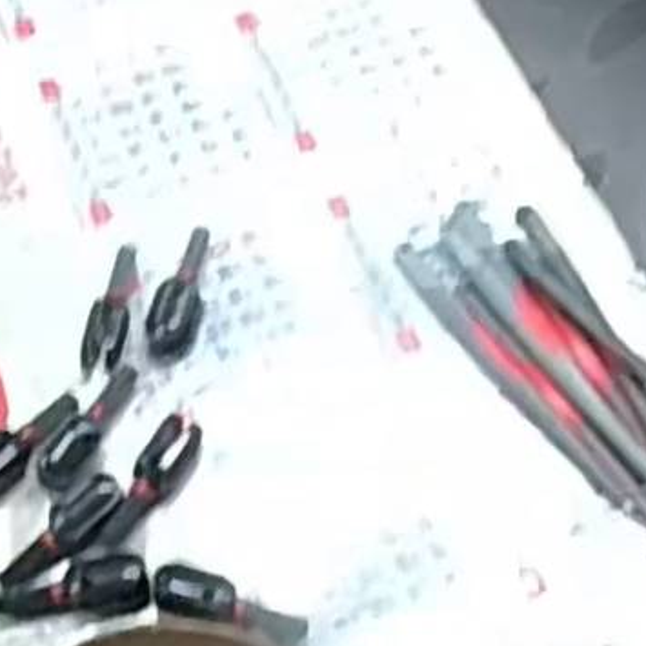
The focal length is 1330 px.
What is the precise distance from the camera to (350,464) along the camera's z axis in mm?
387

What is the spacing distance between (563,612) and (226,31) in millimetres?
228

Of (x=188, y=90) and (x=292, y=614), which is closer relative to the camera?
(x=292, y=614)

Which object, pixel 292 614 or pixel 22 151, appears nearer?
pixel 292 614

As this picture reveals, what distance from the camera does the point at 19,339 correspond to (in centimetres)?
40.4

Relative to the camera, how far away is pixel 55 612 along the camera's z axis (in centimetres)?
35.9

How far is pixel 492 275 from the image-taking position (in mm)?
412

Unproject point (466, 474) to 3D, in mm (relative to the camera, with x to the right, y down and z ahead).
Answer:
(41, 43, 384)

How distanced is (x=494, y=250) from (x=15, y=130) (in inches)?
6.43

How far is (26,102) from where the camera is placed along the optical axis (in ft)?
1.477

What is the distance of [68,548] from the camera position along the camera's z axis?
0.367 metres

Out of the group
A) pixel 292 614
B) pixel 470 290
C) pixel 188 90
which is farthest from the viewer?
pixel 188 90

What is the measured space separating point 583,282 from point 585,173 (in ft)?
0.139

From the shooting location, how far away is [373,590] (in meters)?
0.368

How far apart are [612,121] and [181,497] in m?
0.191

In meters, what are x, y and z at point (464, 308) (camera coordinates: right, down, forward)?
(0.043, -0.004, 0.408)

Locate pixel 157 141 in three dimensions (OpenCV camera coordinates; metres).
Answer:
(-0.055, -0.060, 0.443)

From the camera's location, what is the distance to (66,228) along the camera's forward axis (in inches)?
16.78

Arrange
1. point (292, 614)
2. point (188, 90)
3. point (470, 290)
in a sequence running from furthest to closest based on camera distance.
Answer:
point (188, 90) > point (470, 290) > point (292, 614)

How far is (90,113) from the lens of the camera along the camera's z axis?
44.8 cm

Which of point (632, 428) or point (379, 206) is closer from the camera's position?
point (632, 428)

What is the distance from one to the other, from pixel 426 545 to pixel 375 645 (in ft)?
0.106

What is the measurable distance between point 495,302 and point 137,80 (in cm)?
14.6
